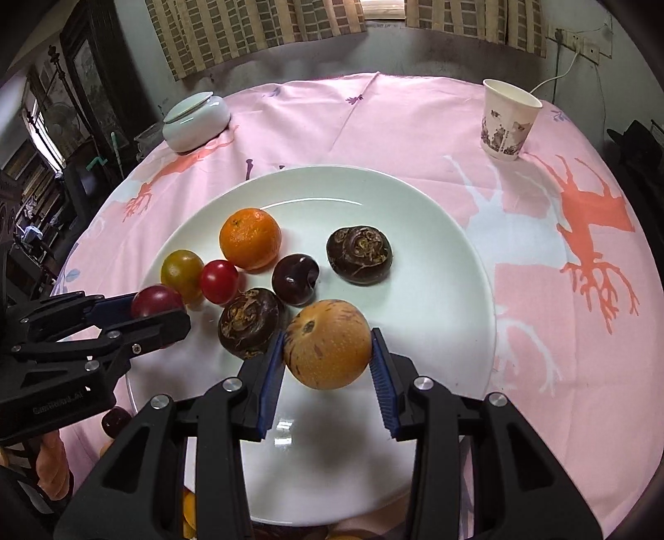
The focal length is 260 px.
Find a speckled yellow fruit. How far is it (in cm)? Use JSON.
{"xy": [328, 338], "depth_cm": 9.9}
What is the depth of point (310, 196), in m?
0.212
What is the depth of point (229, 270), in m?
0.170
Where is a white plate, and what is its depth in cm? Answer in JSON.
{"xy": [328, 462], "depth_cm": 11.2}
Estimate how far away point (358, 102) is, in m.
0.339
